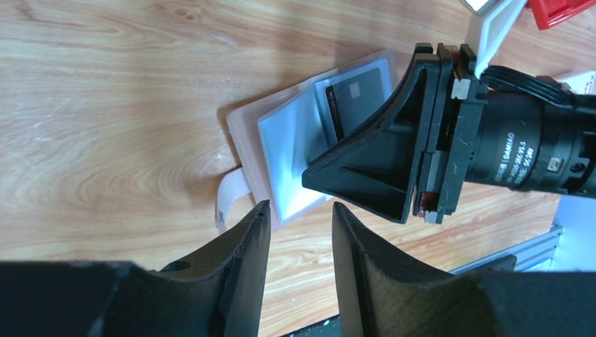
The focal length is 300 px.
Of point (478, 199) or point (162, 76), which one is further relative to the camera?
point (478, 199)

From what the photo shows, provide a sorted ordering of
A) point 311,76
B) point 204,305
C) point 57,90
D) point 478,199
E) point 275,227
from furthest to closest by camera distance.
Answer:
1. point 478,199
2. point 275,227
3. point 311,76
4. point 57,90
5. point 204,305

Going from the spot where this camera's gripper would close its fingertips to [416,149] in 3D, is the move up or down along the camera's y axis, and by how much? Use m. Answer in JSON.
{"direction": "up", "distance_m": 0.029}

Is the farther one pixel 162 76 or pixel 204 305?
pixel 162 76

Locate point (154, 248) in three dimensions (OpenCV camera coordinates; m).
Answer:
(-0.102, 0.053, 0.207)

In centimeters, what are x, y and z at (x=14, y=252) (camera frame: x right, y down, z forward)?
(-16.1, 4.5, 16.7)

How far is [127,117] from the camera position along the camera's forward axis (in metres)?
0.18

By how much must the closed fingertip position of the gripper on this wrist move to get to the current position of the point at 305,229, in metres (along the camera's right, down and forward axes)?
(0.003, 0.034, 0.122)

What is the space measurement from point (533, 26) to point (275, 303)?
444mm

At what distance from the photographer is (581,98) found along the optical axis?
0.510 feet

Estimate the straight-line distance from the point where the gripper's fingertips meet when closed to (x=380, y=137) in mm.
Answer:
72

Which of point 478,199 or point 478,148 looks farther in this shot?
point 478,199

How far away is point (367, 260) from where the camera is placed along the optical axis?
7.9 cm

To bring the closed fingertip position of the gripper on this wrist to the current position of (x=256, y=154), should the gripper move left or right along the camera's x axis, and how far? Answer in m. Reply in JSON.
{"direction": "left", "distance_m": 0.033}

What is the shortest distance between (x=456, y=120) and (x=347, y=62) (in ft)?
0.40

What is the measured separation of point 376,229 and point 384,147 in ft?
0.52

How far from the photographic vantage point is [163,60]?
0.18 meters

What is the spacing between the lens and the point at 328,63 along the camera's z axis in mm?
238

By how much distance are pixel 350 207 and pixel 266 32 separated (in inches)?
6.75

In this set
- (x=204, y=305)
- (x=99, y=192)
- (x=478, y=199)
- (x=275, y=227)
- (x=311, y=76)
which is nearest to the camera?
(x=204, y=305)

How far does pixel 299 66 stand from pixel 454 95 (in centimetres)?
11.9

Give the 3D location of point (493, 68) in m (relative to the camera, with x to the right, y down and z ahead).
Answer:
(0.099, -0.054, 0.157)

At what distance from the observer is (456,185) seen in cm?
16.8

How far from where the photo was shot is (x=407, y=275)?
67 millimetres

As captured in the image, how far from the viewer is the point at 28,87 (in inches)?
5.96

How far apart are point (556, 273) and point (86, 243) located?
223 millimetres

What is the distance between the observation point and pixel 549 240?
0.62 meters
